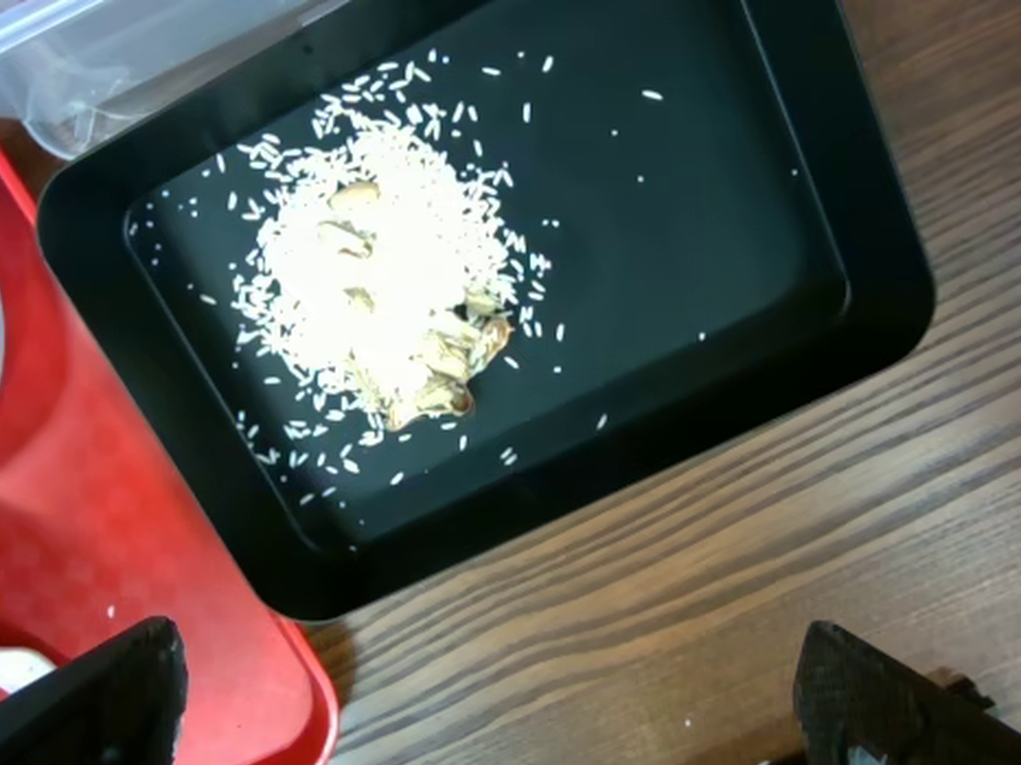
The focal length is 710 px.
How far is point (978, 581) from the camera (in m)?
0.308
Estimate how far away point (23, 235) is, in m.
0.275
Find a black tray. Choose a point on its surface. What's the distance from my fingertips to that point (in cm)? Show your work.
Where the fingertips would meet: pixel (487, 654), depth: about 9.5 cm
Black tray: pixel (741, 286), depth: about 27.7 cm
Ahead = object depth - fingertip depth = 27.7 - 9.5 = 18.2 cm
Right of the fingertips: about 9.9 cm
Down from the fingertips: about -7.6 cm
Total distance = sqrt(ahead^2 + right^2 + down^2) = sqrt(18.2^2 + 9.9^2 + (-7.6)^2) = 22.1 cm
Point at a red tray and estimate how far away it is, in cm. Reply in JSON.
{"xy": [60, 546], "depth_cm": 30.6}
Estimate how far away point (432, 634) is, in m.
0.317
